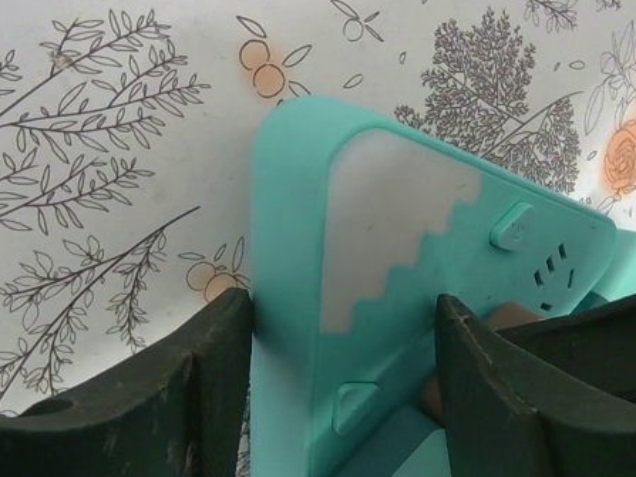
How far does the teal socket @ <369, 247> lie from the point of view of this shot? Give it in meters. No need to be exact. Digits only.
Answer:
0.13
